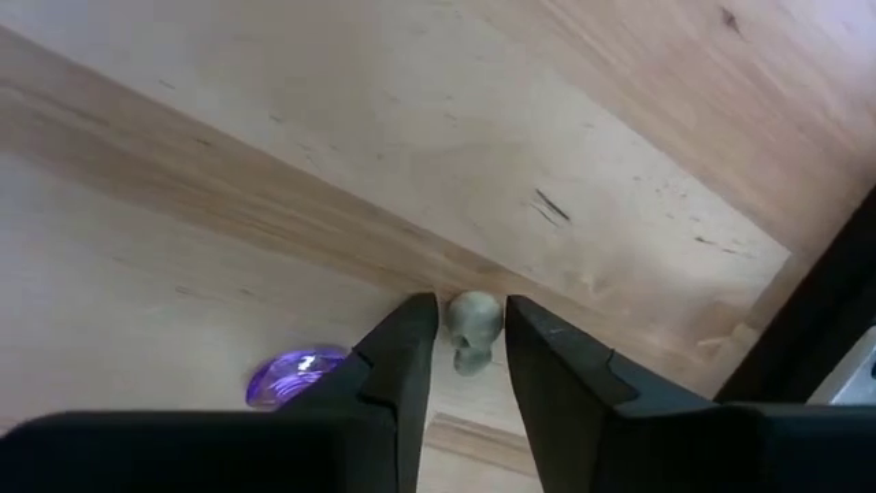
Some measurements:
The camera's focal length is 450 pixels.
[request] Tell me how far into the scene the pale grey skull trinket sits, measured from the camera.
[1] 15.1 cm [2] 5.4 cm [3] 10.7 cm [4] 7.6 cm
[reply] 3
[request] will need to grip the pale grey skull trinket, how wide is it
(in cm)
[reply] 1.2 cm
